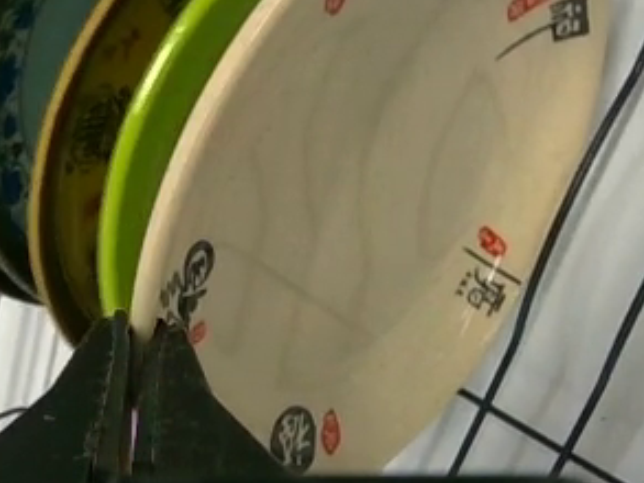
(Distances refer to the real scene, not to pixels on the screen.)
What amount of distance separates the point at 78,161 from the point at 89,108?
11 mm

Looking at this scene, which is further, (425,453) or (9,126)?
(425,453)

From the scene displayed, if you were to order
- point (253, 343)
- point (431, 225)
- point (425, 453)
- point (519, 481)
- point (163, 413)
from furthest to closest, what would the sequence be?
point (425, 453) > point (431, 225) > point (253, 343) > point (163, 413) > point (519, 481)

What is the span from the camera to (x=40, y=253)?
17.0 cm

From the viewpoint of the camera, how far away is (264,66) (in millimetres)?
140

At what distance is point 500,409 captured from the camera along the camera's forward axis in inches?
11.50

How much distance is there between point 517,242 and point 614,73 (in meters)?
0.058

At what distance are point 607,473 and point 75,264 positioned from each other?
0.608 ft

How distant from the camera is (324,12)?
148 millimetres

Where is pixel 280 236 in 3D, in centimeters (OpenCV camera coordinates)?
(-0.9, -0.1, 17.4)

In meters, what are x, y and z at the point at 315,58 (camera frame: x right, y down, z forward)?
(-0.002, -0.033, 0.155)

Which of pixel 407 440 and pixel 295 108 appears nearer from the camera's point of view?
pixel 295 108

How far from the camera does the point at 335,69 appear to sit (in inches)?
6.42

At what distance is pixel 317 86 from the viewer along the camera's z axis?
161 mm

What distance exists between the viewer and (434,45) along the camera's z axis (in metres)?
0.188

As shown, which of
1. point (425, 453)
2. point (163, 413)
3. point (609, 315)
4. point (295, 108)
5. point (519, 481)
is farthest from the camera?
point (425, 453)

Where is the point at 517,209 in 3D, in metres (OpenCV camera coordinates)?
(0.051, -0.009, 0.239)

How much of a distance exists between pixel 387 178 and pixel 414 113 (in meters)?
0.016

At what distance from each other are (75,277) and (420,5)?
0.090 m

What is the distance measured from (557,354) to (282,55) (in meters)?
0.172

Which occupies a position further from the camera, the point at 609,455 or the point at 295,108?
the point at 609,455

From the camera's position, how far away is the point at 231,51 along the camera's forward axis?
0.439 ft

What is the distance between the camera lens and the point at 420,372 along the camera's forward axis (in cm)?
23.4
